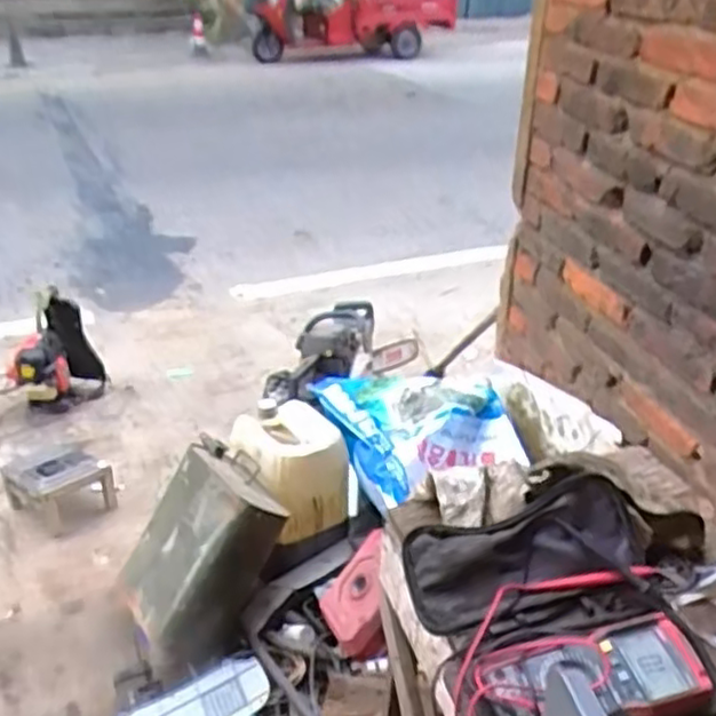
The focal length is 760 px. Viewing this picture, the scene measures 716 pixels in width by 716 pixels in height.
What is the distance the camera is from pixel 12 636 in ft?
6.043

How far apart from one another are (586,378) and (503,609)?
0.915 meters

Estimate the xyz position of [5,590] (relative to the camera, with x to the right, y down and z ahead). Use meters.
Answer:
(-0.973, 0.642, 2.104)

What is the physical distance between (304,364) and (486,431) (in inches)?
22.72

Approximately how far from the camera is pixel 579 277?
148.9 centimetres

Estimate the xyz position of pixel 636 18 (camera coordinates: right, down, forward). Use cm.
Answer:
(45.7, -55.7, 125.4)

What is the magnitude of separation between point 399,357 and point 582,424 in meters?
0.935

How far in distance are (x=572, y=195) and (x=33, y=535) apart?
6.110 feet

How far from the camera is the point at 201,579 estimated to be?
162.5cm

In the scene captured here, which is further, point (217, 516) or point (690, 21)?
point (217, 516)

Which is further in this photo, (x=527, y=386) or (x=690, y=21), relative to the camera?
(x=527, y=386)

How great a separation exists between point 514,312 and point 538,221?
27.4 cm

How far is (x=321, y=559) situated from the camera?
1.833 metres

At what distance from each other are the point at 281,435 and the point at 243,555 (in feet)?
1.172

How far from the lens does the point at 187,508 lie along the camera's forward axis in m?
1.718

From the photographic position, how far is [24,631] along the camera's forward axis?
1850 mm

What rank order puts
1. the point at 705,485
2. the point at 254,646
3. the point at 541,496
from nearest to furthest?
the point at 541,496
the point at 705,485
the point at 254,646

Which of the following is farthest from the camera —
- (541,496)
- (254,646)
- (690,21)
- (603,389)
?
(254,646)

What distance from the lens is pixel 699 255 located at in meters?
1.203

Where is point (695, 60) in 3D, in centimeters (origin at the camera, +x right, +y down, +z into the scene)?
(50.2, -44.2, 113.3)

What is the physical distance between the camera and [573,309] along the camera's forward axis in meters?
1.552

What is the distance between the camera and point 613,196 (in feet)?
4.538

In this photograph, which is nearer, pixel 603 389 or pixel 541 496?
pixel 541 496
